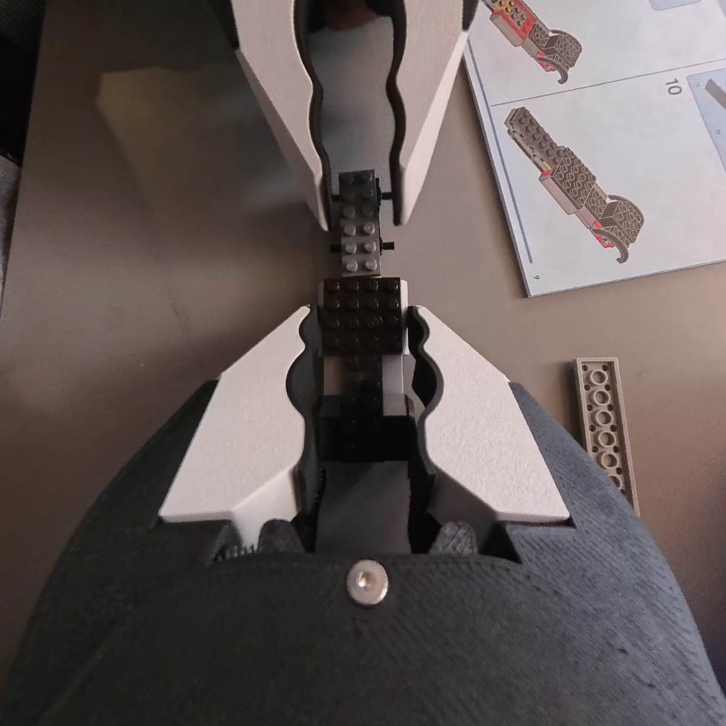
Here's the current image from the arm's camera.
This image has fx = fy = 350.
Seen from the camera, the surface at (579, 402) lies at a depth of 5.6 inches.
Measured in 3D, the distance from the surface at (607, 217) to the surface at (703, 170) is 1.9 inches.
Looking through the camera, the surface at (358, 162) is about 6.5 inches away.
